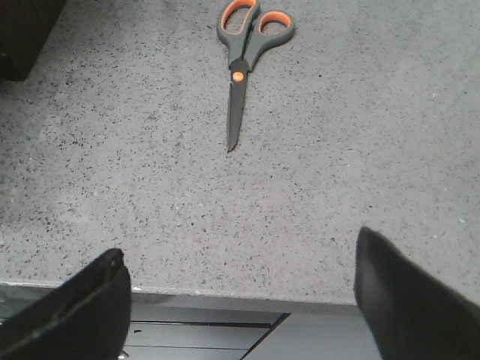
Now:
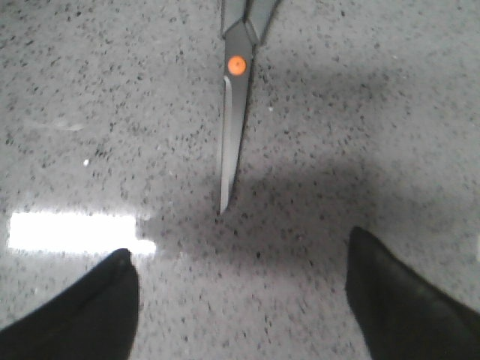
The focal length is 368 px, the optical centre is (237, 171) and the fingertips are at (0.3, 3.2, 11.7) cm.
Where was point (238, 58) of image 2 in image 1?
[238, 72]
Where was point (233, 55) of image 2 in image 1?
[235, 71]
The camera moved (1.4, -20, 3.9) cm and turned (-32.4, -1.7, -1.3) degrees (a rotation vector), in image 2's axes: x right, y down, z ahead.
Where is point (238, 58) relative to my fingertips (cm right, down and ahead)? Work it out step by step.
Match in image 1: (238, 72)
Lens distortion: small
Without the rotation = (238, 72) rotated by (32.4, 1.7, 1.3) degrees = (258, -230)
Shift in y = -230 − 58 = -288 px
Pixels from centre = -230 − 171 = -401 px
Depth = (focal length × move down − pixels from centre × move ahead) ÷ shift = (368 × (-20) − (-401) × 3.9) ÷ (-288) = (-7360 − (-1563.9)) ÷ (-288) = -5796.1 ÷ (-288) = 20.1 cm
Right of the camera = (x − centre x) × depth ÷ focal length = (238 − 237) × 20.1 ÷ 368 = 0.1 cm
Down from the camera = (y − centre y) × depth ÷ focal length = (58 − 171) × 20.1 ÷ 368 = -6.2 cm
Offset = (right, down, depth) − fingertips = (0.1, -6.2, 20.1) − (0.3, 3.2, 11.7) = (-0.2, -9.4, 8.4) cm
Between the fingers? no
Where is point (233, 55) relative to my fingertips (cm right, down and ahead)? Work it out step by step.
Match in image 1: (235, 71)
Lens distortion: small
Without the rotation = (235, 71) rotated by (32.4, 1.7, 1.3) degrees = (254, -232)
Shift in y = -232 − 55 = -287 px
Pixels from centre = -232 − 171 = -403 px
Depth = (focal length × move down − pixels from centre × move ahead) ÷ shift = (368 × (-20) − (-403) × 3.9) ÷ (-287) = (-7360 − (-1571.7)) ÷ (-287) = -5788.3 ÷ (-287) = 20.2 cm
Right of the camera = (x − centre x) × depth ÷ focal length = (233 − 237) × 20.2 ÷ 368 = -0.2 cm
Down from the camera = (y − centre y) × depth ÷ focal length = (55 − 171) × 20.2 ÷ 368 = -6.4 cm
Offset = (right, down, depth) − fingertips = (-0.2, -6.4, 20.2) − (0.3, 3.2, 11.7) = (-0.5, -9.6, 8.5) cm
Between the fingers? no
